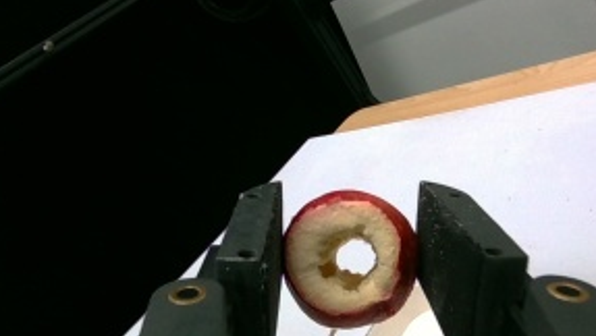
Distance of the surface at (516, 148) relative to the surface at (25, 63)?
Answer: 98.1 cm
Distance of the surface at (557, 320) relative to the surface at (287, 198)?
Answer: 48.7 cm
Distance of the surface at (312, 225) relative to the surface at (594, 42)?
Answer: 154.3 cm
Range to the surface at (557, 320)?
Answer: 5.8 cm
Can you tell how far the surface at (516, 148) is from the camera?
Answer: 34.6 cm
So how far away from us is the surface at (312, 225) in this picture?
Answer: 8.2 cm
